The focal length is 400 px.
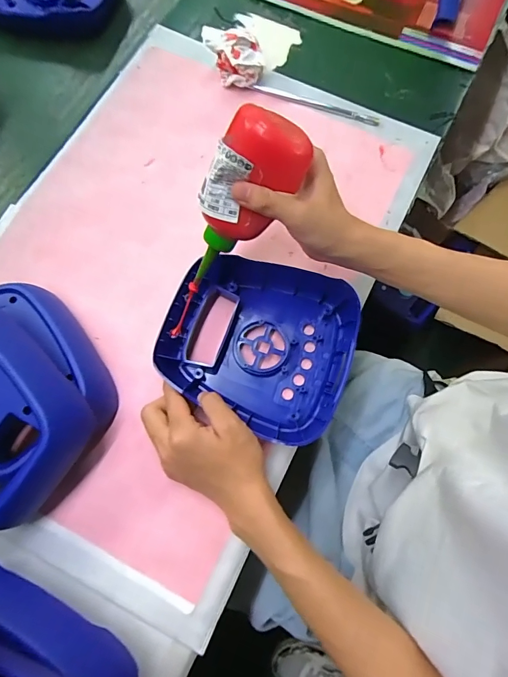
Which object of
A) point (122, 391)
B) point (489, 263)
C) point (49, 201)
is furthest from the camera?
point (49, 201)

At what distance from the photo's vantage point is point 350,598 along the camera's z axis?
322 millimetres

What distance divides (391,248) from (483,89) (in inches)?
31.27

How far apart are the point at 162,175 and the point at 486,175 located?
886mm

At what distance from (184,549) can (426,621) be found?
20.6 cm

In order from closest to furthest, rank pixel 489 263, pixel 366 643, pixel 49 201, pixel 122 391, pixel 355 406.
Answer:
pixel 366 643, pixel 489 263, pixel 122 391, pixel 49 201, pixel 355 406

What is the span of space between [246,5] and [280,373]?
51.4 centimetres

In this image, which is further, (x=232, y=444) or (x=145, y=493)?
(x=145, y=493)

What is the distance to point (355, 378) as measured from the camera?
21.73 inches

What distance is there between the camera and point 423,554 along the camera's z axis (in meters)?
0.358

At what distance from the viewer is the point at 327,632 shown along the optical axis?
31.2 centimetres

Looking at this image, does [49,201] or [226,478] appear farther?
[49,201]

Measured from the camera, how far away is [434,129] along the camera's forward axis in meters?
0.506

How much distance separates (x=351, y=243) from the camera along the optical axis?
350mm

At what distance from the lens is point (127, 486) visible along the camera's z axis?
382 millimetres

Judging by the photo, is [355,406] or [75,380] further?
[355,406]

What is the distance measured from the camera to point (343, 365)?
40.4 cm

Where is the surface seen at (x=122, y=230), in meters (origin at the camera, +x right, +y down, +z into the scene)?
(-0.150, -0.122, 0.459)

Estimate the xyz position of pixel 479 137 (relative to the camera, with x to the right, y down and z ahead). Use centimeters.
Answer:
(50.5, -45.0, 90.7)

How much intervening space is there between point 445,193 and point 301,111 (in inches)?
24.20

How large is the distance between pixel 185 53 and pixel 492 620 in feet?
2.179

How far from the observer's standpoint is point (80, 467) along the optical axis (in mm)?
385

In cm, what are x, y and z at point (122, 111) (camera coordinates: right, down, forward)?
(-16.6, -28.6, 51.1)
